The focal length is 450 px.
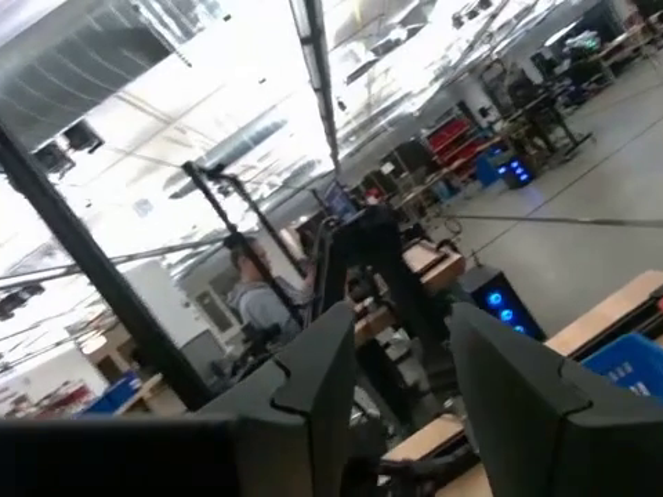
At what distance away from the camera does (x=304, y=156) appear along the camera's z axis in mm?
5291

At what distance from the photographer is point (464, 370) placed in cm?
9.5

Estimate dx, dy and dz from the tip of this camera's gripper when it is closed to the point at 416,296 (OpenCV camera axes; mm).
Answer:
(112, 55, 576)

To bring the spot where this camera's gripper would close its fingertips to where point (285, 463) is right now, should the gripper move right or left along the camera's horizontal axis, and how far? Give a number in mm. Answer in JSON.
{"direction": "left", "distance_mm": 24}

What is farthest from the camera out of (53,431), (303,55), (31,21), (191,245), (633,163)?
(191,245)

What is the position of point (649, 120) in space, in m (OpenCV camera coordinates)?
(3.512, -1.410, 4.649)

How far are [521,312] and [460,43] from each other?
154.66 inches

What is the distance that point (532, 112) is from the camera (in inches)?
211.17

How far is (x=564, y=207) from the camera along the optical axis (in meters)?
4.182

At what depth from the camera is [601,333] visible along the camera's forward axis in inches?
28.19

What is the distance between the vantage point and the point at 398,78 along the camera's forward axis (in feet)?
17.192

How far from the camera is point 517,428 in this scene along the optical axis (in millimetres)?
71

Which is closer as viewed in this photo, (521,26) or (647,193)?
(647,193)

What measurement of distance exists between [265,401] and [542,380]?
0.041 meters

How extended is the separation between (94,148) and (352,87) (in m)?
2.888

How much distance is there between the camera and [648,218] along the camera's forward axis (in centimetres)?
292.8

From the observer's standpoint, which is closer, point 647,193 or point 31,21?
point 31,21

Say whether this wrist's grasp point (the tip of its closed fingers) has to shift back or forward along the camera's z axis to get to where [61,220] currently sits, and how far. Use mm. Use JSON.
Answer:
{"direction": "forward", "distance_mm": 578}

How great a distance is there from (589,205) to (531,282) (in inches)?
44.83

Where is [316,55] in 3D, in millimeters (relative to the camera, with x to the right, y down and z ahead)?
(-96, -1359, 3169)

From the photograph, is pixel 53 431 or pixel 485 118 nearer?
pixel 53 431

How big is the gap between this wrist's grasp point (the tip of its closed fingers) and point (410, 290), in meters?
0.586

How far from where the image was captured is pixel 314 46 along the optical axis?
9.908 ft

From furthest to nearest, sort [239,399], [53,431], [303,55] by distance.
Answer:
[303,55], [239,399], [53,431]

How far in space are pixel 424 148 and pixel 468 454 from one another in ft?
16.794

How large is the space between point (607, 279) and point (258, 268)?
212.1cm

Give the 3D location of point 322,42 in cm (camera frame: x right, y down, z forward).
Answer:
(-5.5, -137.5, 298.8)
